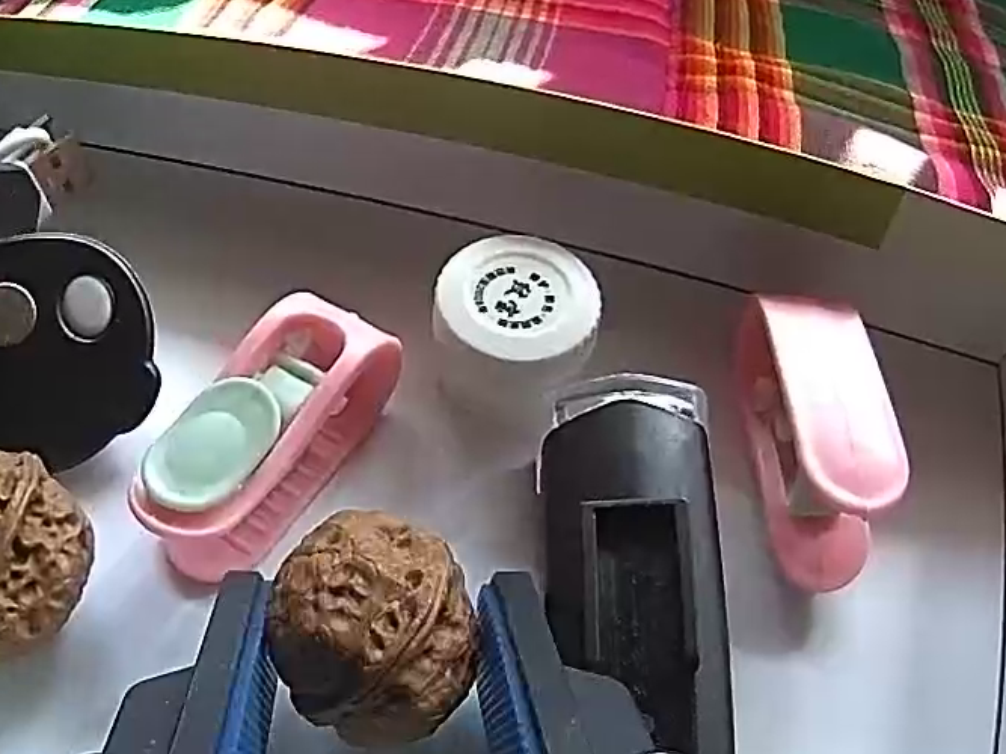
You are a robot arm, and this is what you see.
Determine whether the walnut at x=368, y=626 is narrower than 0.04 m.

yes

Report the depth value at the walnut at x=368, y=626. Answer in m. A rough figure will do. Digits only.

0.10

